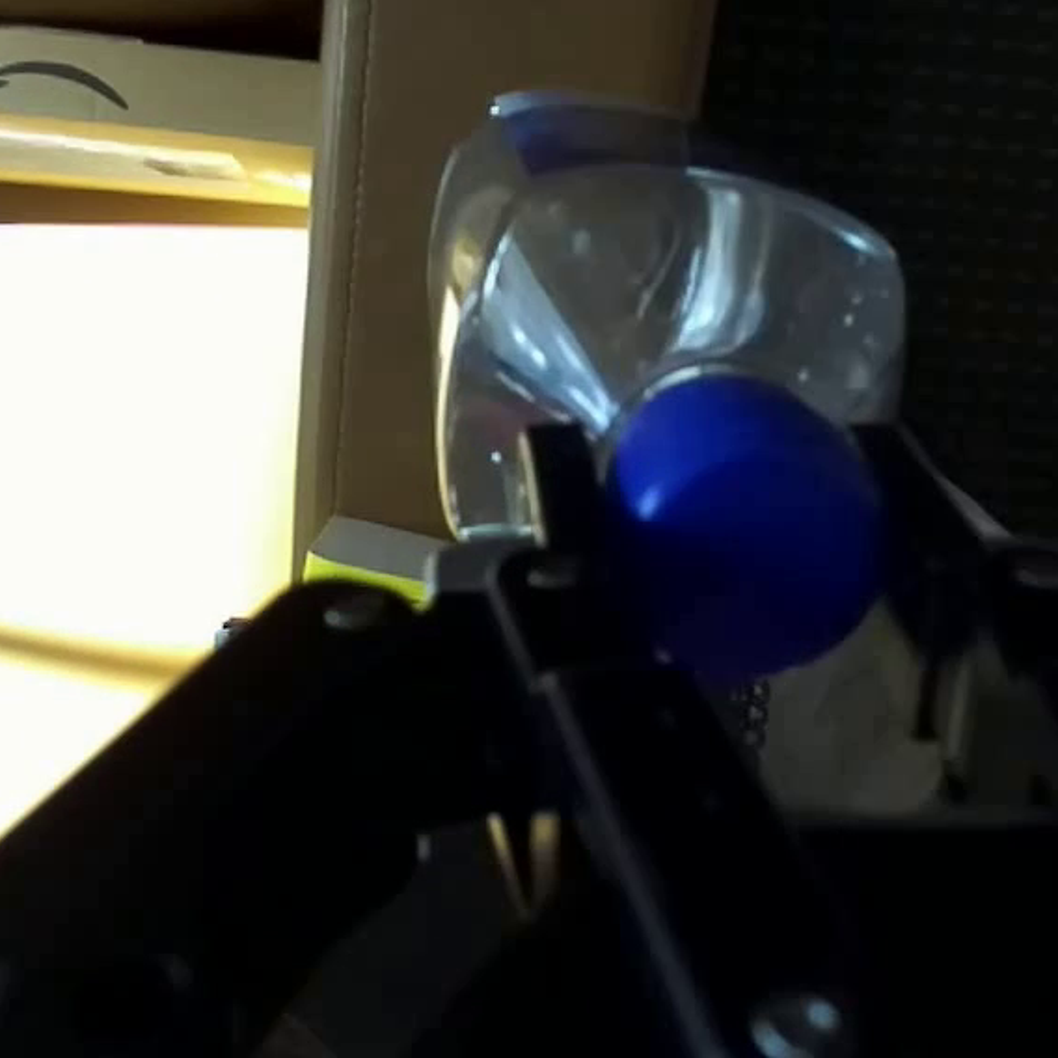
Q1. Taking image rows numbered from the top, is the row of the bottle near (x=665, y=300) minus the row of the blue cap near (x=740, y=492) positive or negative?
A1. Negative

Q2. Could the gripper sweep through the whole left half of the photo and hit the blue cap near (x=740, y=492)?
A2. No

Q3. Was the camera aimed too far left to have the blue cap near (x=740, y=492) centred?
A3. Yes

